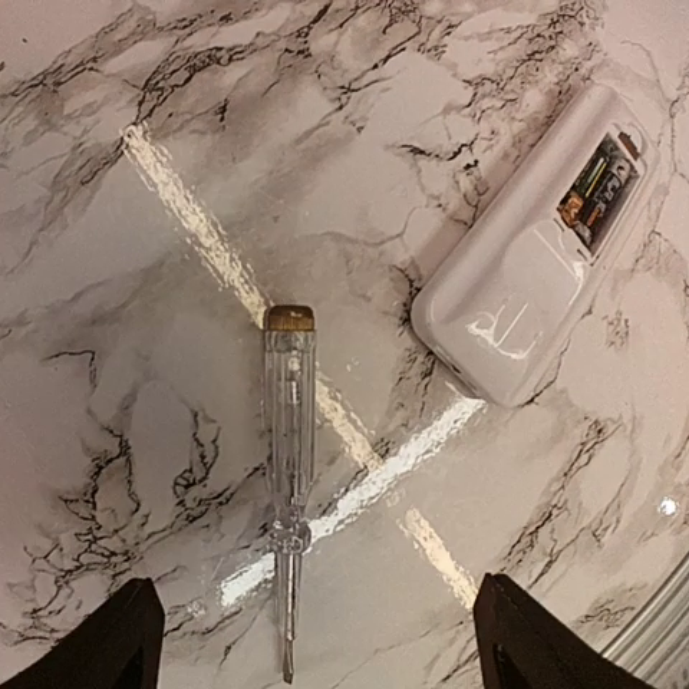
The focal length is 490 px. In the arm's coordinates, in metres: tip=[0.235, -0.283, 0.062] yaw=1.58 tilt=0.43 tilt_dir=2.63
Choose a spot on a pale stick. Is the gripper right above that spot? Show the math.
Pale stick: at (286, 475)
Going straight down, the gripper lands at: (280, 516)
Error right in the picture ≈ 0.003 m
Error up in the picture ≈ 0.013 m
Picture right, in the arm's axes = (cos(yaw), sin(yaw)) = (cos(1.58), sin(1.58)) = (-0.009, 1.000)
Picture up, in the arm's axes = (-sin(yaw), cos(yaw)) = (-1.000, -0.009)
Move = error right · picture right + error up · picture up = 0.003 · (-0.009, 1.000) + 0.013 · (-1.000, -0.009) = (-0.013, 0.003) m
Goal = tip + move = (0.235, -0.283) + (-0.013, 0.003) = (0.222, -0.280) m
Length of the move = √((-0.013)² + 0.003²) = 0.013 m
Lined up (within 0.02 m)? 0.013 < 0.02, so yes
